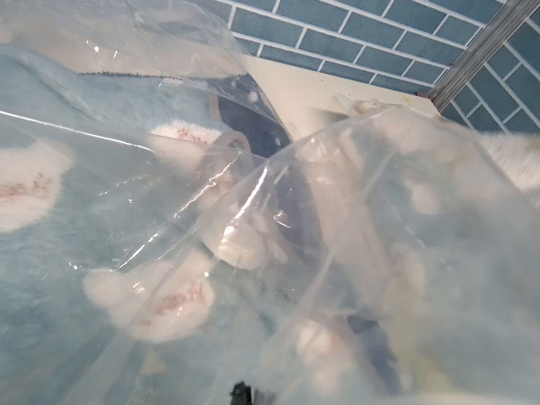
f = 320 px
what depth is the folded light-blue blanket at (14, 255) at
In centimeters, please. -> 15.3
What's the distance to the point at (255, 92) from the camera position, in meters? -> 0.292
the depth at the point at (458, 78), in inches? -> 25.8
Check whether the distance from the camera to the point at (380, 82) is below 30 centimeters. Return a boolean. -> false
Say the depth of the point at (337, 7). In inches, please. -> 19.7
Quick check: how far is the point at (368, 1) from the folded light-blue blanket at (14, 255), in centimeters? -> 54.8
